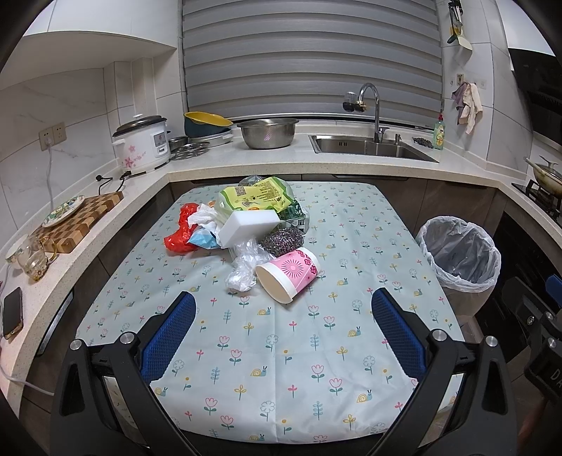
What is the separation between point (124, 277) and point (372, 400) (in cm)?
49.7

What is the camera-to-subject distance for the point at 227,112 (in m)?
1.143

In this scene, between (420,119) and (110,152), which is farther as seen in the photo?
(420,119)

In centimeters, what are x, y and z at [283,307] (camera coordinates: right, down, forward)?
(0.3, 12.1, 31.3)

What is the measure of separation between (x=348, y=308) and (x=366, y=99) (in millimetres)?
1236

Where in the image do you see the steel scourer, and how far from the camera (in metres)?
[281, 240], 0.389 metres

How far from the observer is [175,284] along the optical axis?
0.356 meters

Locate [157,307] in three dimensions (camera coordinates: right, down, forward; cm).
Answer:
(-21.5, 13.8, 31.1)

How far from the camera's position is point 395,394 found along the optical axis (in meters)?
0.176

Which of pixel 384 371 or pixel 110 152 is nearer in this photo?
pixel 384 371

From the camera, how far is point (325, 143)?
1108 millimetres

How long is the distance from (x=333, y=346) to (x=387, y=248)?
24.2cm

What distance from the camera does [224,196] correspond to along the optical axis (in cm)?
40.4

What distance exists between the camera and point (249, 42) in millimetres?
885

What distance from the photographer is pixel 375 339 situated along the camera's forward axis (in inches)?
9.83

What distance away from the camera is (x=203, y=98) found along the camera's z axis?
3.563 feet

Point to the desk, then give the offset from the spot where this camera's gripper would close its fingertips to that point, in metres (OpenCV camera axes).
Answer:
(281, 351), offset (0.000, 0.127, 0.120)

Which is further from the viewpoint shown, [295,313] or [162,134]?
[162,134]

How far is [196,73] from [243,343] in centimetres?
139.3
